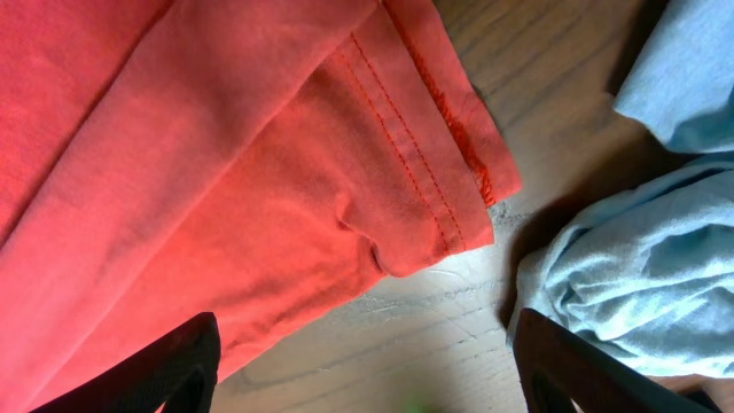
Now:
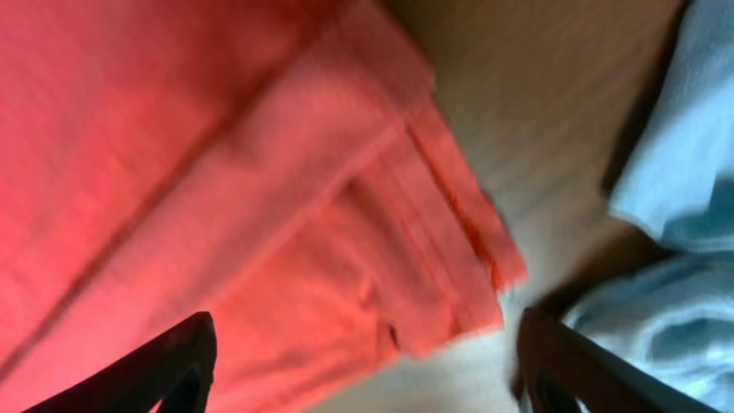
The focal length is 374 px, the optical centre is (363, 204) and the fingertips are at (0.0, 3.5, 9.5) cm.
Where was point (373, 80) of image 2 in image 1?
out of view
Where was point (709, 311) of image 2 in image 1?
[716, 217]
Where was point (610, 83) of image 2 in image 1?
out of view
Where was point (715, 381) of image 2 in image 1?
[707, 295]
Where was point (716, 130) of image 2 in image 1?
out of view
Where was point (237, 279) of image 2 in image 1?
[200, 196]
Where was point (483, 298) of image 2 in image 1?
[472, 211]
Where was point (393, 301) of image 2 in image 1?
[374, 216]
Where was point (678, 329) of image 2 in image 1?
[678, 240]
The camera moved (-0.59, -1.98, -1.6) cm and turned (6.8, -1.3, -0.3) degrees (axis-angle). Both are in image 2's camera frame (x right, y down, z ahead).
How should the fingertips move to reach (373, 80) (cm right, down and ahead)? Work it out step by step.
Match in image 1: out of view, so can't triangulate
Depth: about 12.8 cm
Right of the camera = (x - centre x) * depth / focal length = (373 - 363) * 12.8 / 374 = 0.3 cm
Down from the camera = (y - centre y) * depth / focal length = (80 - 204) * 12.8 / 374 = -4.2 cm
Offset = (right, down, depth) - fingertips = (0.3, -4.2, 12.8) - (0.0, 3.5, 9.5) = (0.3, -7.7, 3.3) cm
Between the fingers? no
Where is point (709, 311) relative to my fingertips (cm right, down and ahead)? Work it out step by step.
Match in image 1: (716, 217)
Lens distortion: small
With the camera's turn undone = (716, 217) rotated by (-6.8, 1.3, 0.3) degrees = (737, 265)
Shift in y = 265 - 311 = -46 px
Pixels from centre = 265 - 204 = 61 px
Depth = (focal length * move down - pixels from centre * move ahead) / shift = (374 * (-1.98) - 61 * (-1.6)) / (-46) = (-740.52 - (-97.6)) / (-46) = -642.92 / (-46) = 14.0 cm
Right of the camera = (x - centre x) * depth / focal length = (709 - 363) * 14.0 / 374 = 13.0 cm
Down from the camera = (y - centre y) * depth / focal length = (311 - 204) * 14.0 / 374 = 4.0 cm
Offset = (right, down, depth) - fingertips = (13.0, 4.0, 14.0) - (0.0, 3.5, 9.5) = (13.0, 0.5, 4.5) cm
Between the fingers? no
